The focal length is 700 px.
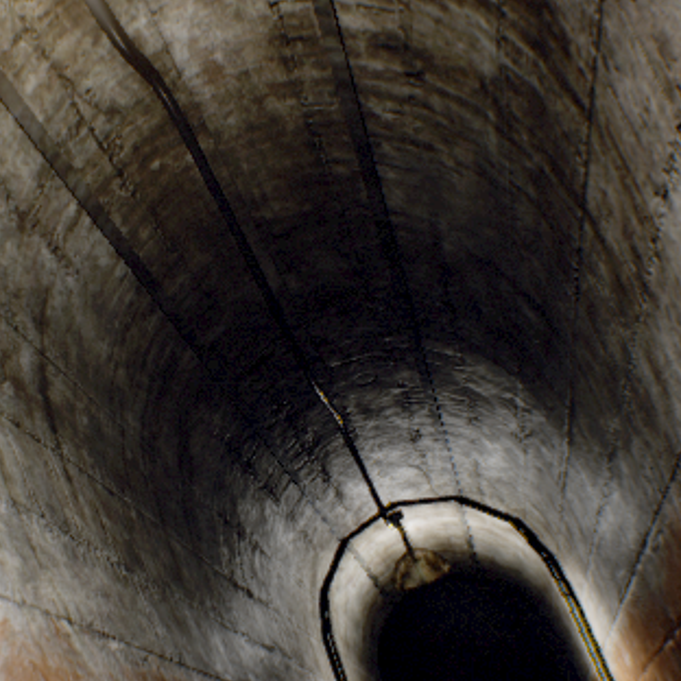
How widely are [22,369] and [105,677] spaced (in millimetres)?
924

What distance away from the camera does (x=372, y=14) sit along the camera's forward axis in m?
1.94

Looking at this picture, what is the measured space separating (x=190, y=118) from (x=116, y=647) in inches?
63.1

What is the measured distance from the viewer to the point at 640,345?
2102mm

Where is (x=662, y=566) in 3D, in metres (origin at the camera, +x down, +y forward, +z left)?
(0.85, 2.75, -1.16)

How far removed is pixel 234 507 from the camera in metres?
3.47

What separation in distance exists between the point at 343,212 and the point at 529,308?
0.76 metres

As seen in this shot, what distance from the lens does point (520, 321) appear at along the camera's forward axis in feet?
9.28

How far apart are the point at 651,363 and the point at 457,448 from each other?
2.23 metres

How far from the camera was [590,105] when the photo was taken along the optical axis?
1762 mm

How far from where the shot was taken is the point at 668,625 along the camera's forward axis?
299 cm

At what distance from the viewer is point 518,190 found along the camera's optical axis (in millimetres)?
2244

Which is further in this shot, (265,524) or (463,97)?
(265,524)

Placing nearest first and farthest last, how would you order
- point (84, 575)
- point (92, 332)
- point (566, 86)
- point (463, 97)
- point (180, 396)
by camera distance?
1. point (566, 86)
2. point (84, 575)
3. point (463, 97)
4. point (92, 332)
5. point (180, 396)

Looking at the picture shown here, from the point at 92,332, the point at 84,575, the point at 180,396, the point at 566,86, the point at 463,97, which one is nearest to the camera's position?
the point at 566,86

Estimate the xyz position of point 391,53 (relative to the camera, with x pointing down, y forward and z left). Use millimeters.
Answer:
(-775, 2035, -119)

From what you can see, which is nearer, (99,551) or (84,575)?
(84,575)

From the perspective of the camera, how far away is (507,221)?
2398mm

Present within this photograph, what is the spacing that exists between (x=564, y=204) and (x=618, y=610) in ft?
8.32

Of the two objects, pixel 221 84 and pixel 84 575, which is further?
pixel 221 84

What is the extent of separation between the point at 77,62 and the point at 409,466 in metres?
3.25

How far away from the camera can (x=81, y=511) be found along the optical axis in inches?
81.7

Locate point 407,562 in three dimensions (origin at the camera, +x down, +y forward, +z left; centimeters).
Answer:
(161, 507, -45)
